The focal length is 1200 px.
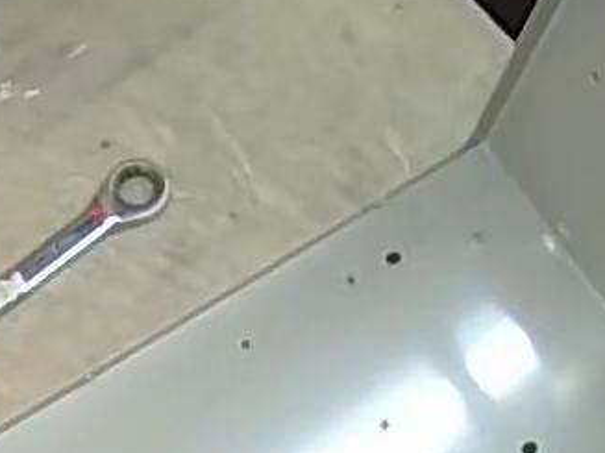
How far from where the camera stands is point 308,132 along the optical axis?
24.85 inches

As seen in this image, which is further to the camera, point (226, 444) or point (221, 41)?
point (221, 41)

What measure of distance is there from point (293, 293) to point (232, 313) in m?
0.031

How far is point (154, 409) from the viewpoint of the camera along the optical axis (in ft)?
1.832

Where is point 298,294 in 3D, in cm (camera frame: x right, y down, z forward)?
(-0.2, 3.3, 58.1)

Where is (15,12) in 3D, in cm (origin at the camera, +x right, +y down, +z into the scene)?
(-15.2, -11.4, 63.0)

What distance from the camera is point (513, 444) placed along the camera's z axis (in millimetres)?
566

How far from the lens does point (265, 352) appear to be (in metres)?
0.572

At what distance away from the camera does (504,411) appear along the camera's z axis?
570 mm

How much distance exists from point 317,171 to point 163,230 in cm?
8.6

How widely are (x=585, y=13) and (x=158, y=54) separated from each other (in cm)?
24.3

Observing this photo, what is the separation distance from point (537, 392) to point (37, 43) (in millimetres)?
311

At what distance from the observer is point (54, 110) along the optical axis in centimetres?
62.0

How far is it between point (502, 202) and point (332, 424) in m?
0.141

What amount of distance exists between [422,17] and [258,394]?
228 mm

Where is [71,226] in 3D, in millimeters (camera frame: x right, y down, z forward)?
(-116, 0, 596)

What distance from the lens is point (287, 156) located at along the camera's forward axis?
626 mm

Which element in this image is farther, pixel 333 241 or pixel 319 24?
pixel 319 24

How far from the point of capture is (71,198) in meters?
0.609

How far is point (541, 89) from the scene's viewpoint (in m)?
0.536

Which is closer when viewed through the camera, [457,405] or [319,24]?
[457,405]
